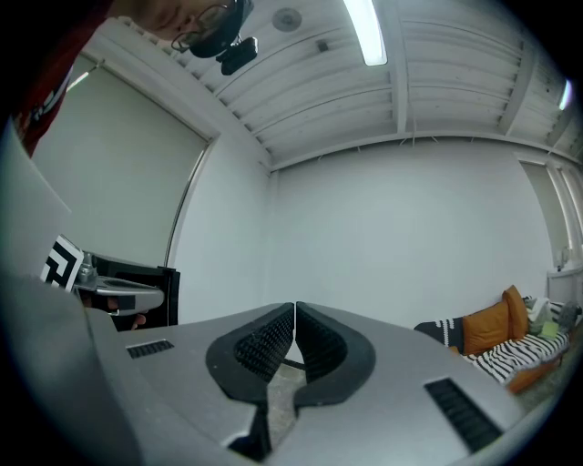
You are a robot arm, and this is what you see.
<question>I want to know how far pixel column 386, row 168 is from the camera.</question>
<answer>About 1.52 meters.</answer>
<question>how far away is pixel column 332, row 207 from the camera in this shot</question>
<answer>About 1.74 meters.</answer>
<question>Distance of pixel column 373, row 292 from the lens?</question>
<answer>About 1.24 meters.</answer>
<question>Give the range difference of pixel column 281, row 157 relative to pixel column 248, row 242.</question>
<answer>About 0.43 meters.</answer>
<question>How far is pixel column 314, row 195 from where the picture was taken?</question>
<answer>About 1.93 meters.</answer>
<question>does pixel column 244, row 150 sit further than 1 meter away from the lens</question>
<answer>Yes.</answer>
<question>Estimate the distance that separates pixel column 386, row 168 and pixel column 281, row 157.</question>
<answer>About 1.70 meters.</answer>
